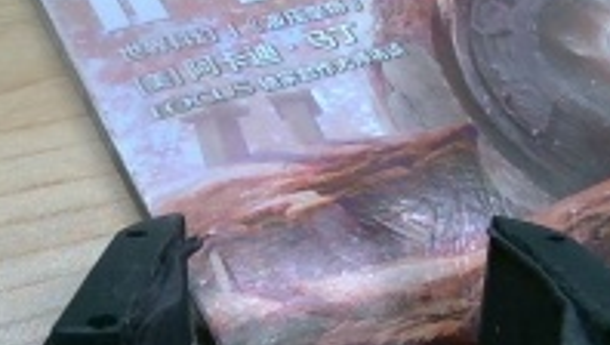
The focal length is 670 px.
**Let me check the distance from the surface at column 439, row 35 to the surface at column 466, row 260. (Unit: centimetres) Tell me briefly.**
6.7 centimeters

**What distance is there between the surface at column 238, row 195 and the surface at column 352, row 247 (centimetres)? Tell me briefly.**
About 2.0 centimeters, straight-line.

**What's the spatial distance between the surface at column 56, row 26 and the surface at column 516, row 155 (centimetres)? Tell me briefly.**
About 9.8 centimeters, straight-line.

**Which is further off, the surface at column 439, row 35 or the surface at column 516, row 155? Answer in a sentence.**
The surface at column 439, row 35 is more distant.

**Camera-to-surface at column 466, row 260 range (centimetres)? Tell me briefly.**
10.5 centimeters.

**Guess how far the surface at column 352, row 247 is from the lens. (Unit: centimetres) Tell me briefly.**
Looks like 10.3 centimeters.

